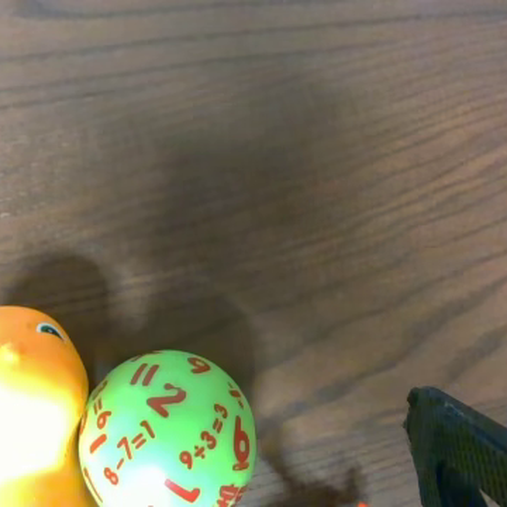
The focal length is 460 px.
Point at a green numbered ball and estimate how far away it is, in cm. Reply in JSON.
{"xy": [166, 438], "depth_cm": 14.5}
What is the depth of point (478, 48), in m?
0.254
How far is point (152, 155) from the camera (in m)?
0.240
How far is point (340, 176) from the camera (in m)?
0.235
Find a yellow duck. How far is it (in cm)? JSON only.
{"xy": [6, 347], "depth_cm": 15.6}
